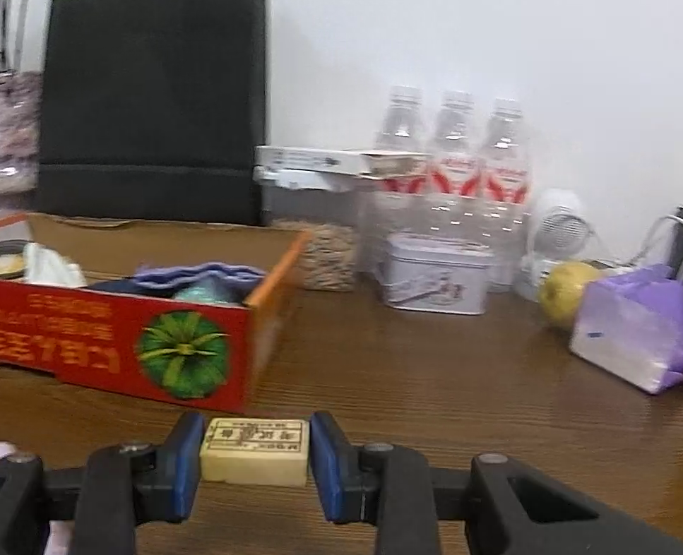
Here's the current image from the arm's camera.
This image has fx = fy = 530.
> Report the depth value at the black paper bag located at <150, 102>. No need to be exact. Spell it out.
forty-nine centimetres
> Report the depth value at the red cardboard box located at <73, 335>. No need to be exact. Spell it out.
thirty centimetres
> Report the depth value at the tin located at <436, 275>. No need to be exact. Spell it out.
fifty-one centimetres
> Report the depth value at pixel <123, 58>. No need to be exact. Spell it out.
forty-eight centimetres
> Report the depth value at the apple located at <567, 292>. No need to be exact. Spell it out.
forty-seven centimetres
> Report the depth value at the purple cloth located at <200, 276>. No need to be exact. Spell it out.
thirty-four centimetres
> Less than 15 centimetres between the lens and pixel <63, 395>?
no
> I want to know how far pixel <414, 92> is from the camera. No need to be exact. Spell it out.
fifty-seven centimetres
